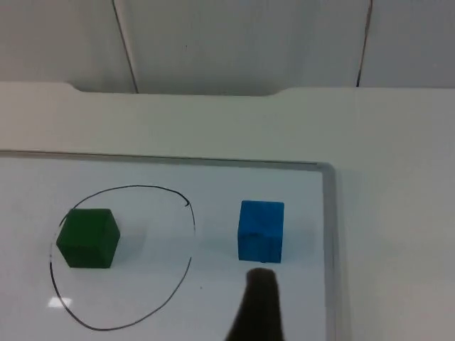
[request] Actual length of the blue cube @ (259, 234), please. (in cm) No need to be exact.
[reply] 7
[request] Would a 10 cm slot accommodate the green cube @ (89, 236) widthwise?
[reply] Yes
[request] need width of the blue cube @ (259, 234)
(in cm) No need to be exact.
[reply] 5
